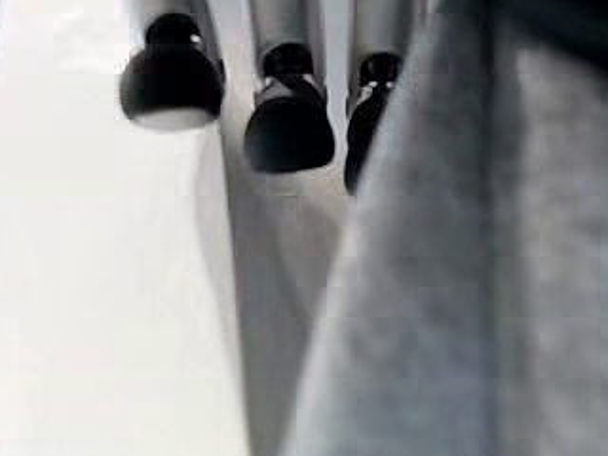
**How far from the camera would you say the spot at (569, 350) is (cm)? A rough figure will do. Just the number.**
6

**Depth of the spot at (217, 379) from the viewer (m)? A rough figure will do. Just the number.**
0.13

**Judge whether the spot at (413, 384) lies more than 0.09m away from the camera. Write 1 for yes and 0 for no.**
0

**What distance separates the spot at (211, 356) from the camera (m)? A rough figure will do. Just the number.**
0.13

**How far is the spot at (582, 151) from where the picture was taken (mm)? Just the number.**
72

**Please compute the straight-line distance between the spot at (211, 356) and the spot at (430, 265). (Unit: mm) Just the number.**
71

